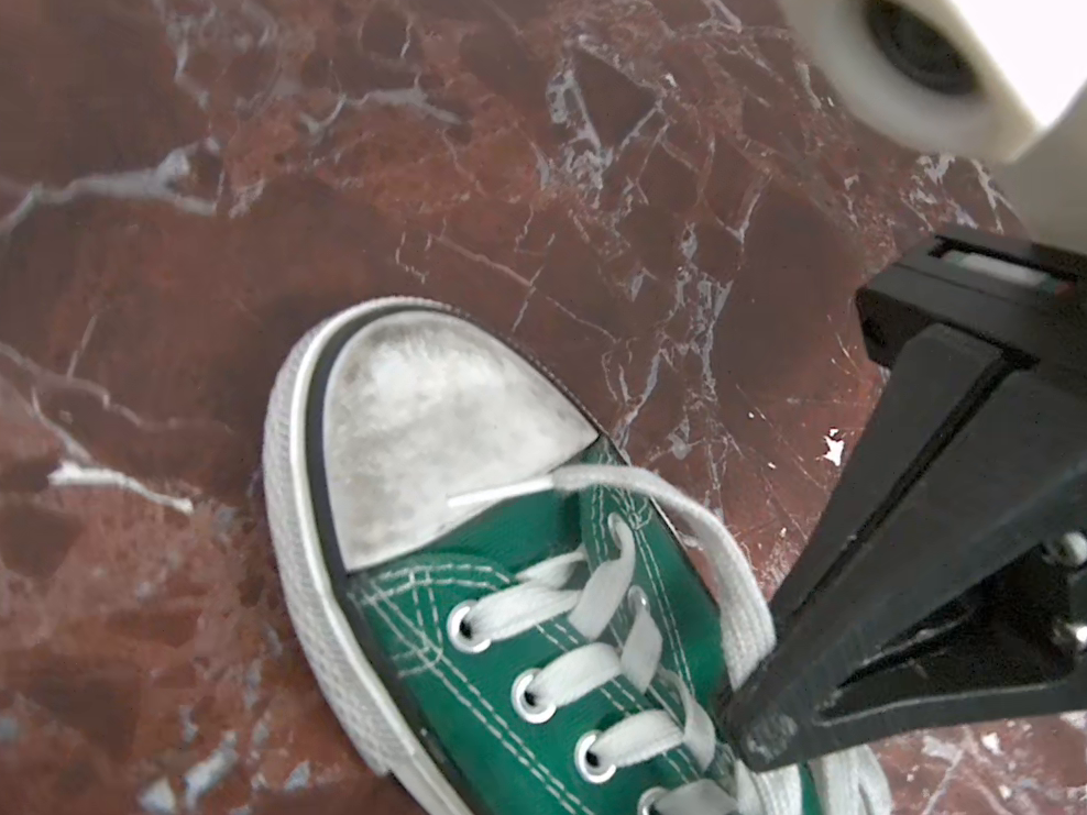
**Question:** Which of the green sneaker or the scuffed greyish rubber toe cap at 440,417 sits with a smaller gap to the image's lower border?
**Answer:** the green sneaker

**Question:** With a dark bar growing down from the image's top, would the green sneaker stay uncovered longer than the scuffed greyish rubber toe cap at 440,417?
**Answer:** yes

